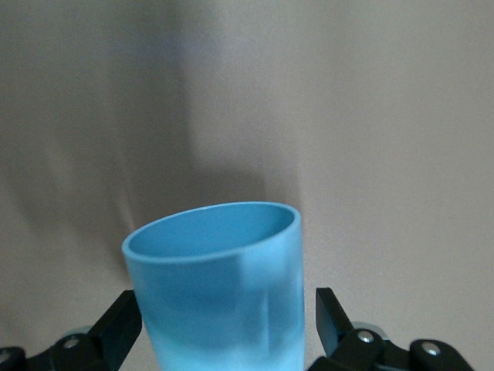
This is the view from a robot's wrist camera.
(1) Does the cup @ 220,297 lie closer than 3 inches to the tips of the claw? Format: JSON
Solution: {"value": true}
